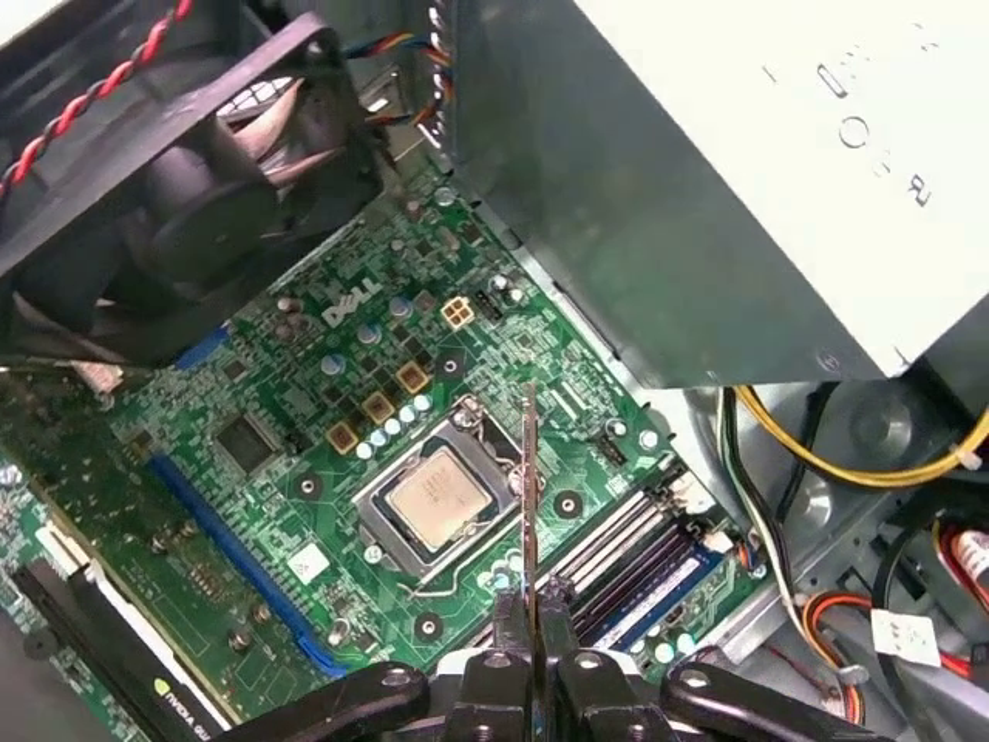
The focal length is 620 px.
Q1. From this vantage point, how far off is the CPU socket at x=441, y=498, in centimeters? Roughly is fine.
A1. 24 cm

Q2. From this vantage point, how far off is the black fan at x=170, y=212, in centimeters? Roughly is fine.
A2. 14 cm

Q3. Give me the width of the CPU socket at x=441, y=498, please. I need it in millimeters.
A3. 45 mm

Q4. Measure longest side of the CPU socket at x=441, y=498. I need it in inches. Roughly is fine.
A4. 3 in

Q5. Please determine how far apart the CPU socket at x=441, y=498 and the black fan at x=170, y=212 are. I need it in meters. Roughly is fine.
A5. 0.15 m

